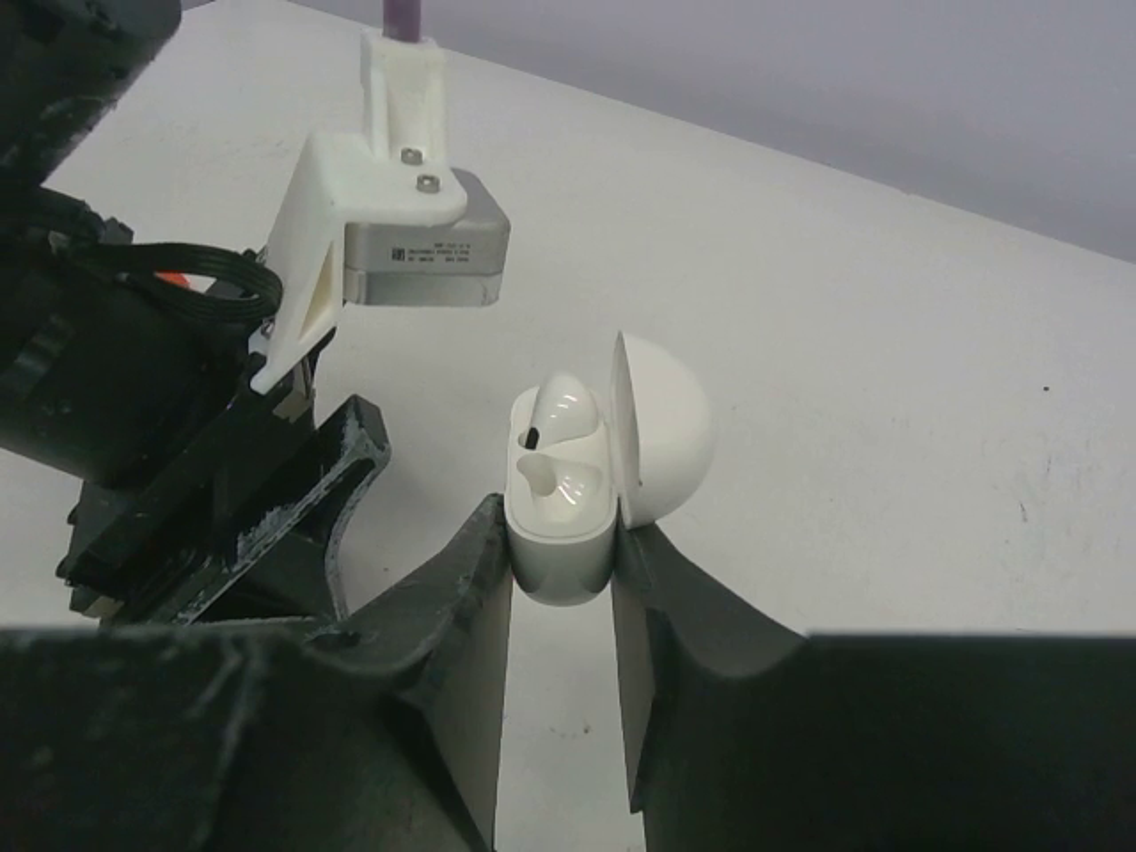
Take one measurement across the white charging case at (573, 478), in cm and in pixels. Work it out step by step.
Real size: about 4.5 cm
Edges: (509, 546), (681, 365)
Size in pixels = sqrt((681 - 509)^2 + (546 - 365)^2) = 250 px
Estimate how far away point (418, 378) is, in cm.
36.9
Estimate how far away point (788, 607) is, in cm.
29.6
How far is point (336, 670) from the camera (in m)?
0.042
